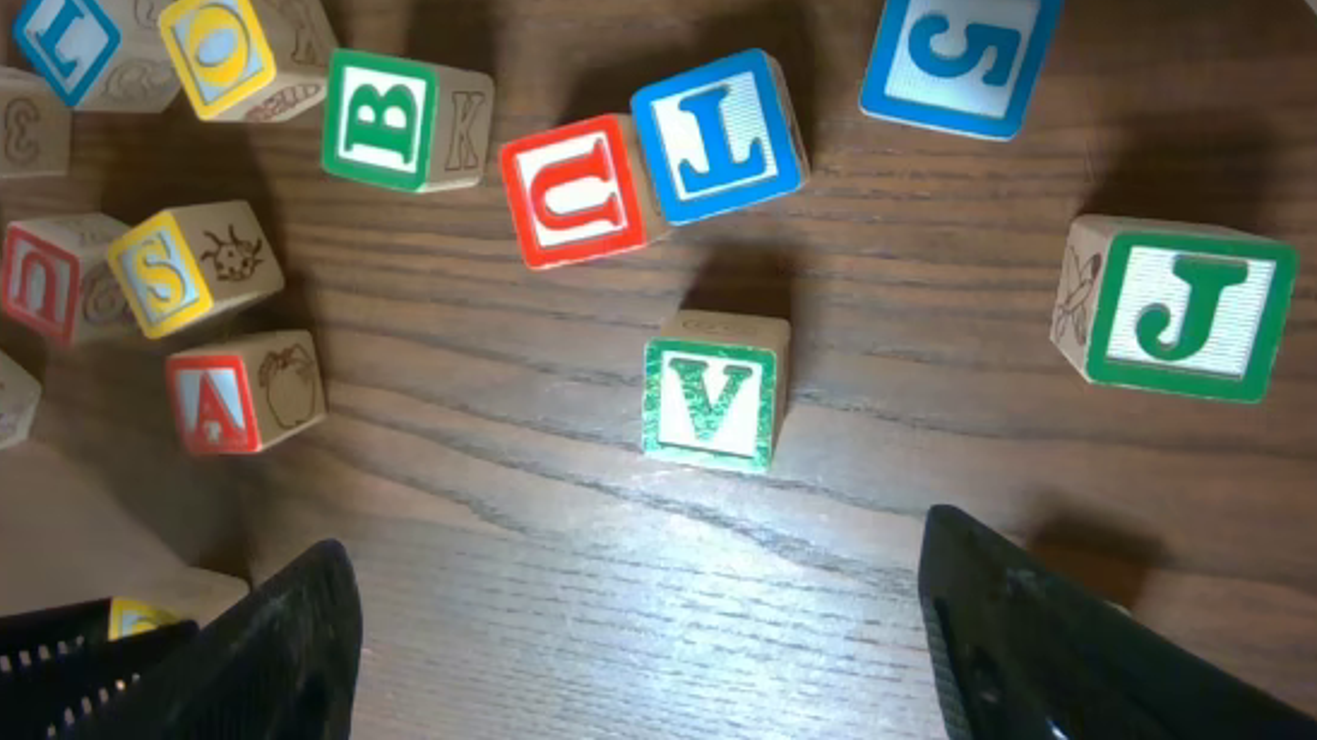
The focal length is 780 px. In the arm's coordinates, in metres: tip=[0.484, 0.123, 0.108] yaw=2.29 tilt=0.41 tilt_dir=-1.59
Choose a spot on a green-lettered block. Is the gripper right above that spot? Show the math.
Green-lettered block: at (1176, 287)
Going straight down, the gripper lands at: (730, 405)
Gap right in the image ≈ 0.082 m
Gap up in the image ≈ 0.030 m
Image right, in the arm's axes = (cos(yaw), sin(yaw)) = (cos(2.29), sin(2.29)) = (-0.659, 0.752)
Image up, in the arm's axes = (-sin(yaw), cos(yaw)) = (-0.752, -0.659)
Move = gap right × image right + gap up × image up = 0.082 × (-0.659, 0.752) + 0.030 × (-0.752, -0.659) = (-0.077, 0.042) m
New position = tip + move = (0.484, 0.123) + (-0.077, 0.042) = (0.407, 0.165) m
Distance to move = √((-0.077)² + 0.042²) = 0.088 m
Lined up (within 0.02 m)? 0.088 ≥ 0.02, so no
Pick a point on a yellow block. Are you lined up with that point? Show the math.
Yellow block: at (155, 267)
Going straight down, the gripper lands at: (730, 405)
Gap right in the image ≈ -0.162 m
Gap up in the image ≈ 0.024 m
Image right, in the arm's axes = (cos(yaw), sin(yaw)) = (cos(2.29), sin(2.29)) = (-0.659, 0.752)
Image up, in the arm's axes = (-sin(yaw), cos(yaw)) = (-0.752, -0.659)
Move = gap right × image right + gap up × image up = -0.162 × (-0.659, 0.752) + 0.024 × (-0.752, -0.659) = (0.089, -0.138) m
New position = tip + move = (0.484, 0.123) + (0.089, -0.138) = (0.573, -0.015) m
Distance to move = √(0.089² + (-0.138)²) = 0.164 m
Lined up (within 0.02 m)? 0.164 ≥ 0.02, so no
